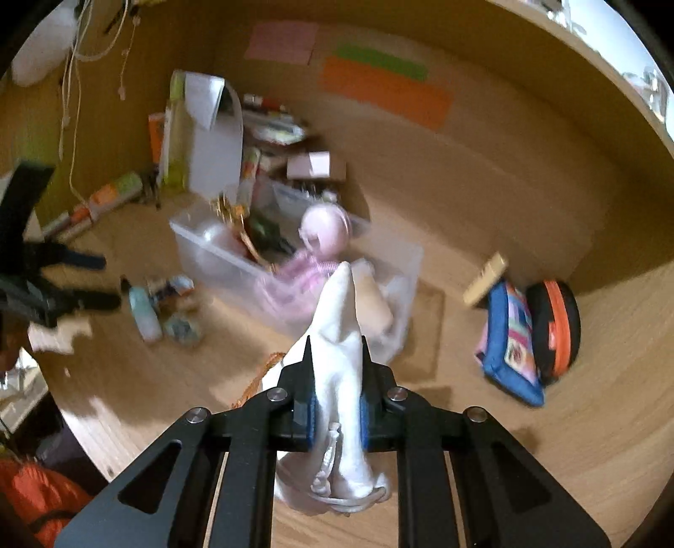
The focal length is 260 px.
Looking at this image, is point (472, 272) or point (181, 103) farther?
point (472, 272)

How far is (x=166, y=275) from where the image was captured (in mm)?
271

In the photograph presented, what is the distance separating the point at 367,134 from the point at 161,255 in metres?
0.35

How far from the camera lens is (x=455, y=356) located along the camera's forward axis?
309 millimetres

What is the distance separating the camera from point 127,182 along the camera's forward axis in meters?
0.33

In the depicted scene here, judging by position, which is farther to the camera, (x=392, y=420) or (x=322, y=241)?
(x=322, y=241)

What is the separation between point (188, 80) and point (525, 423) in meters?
0.70

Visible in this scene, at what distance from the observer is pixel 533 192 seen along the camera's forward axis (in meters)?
0.29

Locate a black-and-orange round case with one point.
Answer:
(556, 329)

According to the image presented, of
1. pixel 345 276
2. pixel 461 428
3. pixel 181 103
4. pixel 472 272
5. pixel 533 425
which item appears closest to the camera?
pixel 461 428

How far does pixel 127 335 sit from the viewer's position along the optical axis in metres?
0.20

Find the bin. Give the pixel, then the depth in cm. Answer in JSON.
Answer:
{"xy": [236, 257], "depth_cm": 22.1}

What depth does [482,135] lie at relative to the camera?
0.29 meters

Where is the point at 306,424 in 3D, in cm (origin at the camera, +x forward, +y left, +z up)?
(6.6, 0.8, -4.1)

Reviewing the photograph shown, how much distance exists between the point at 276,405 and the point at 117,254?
34.6cm

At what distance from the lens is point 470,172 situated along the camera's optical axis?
0.33 meters

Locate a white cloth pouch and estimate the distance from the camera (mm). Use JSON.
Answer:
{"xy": [340, 337], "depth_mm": 104}

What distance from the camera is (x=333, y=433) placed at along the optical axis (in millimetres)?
72

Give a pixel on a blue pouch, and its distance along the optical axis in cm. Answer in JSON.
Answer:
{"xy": [512, 342], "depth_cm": 26.3}

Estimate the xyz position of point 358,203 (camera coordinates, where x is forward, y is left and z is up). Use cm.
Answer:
(43.4, -4.3, 13.2)

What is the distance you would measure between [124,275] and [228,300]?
0.486 feet
